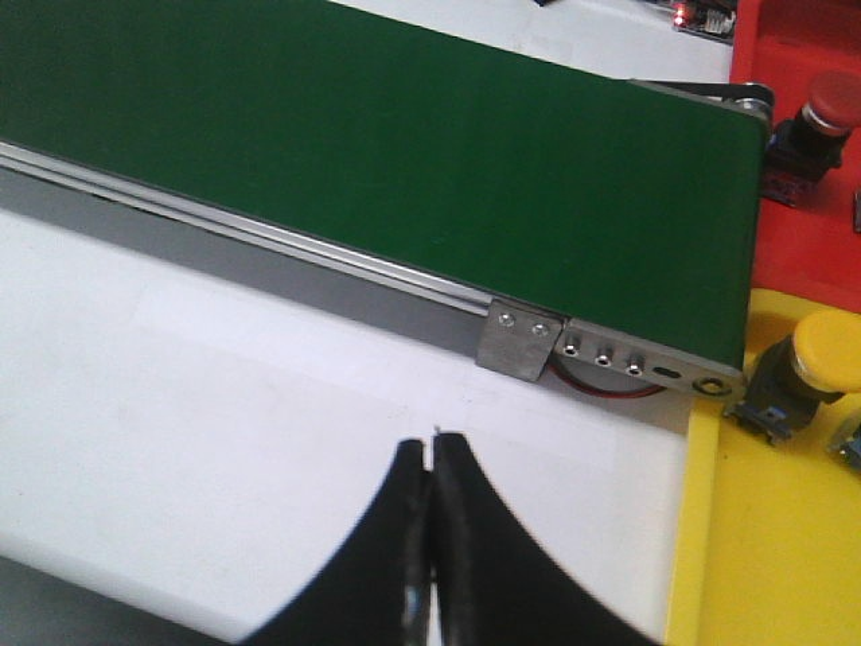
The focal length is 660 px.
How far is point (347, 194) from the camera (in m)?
0.31
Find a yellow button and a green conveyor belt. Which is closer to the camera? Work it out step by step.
Yellow button: pixel (826, 339), depth: about 28.1 cm
Green conveyor belt: pixel (560, 189), depth: about 32.0 cm
Depths: 28.1 < 32.0
Closer: yellow button
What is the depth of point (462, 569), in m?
0.07
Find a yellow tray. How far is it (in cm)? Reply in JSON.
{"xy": [767, 571], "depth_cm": 30.8}
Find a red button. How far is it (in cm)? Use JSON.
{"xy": [836, 90], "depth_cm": 35.2}
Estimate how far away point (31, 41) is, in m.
0.35
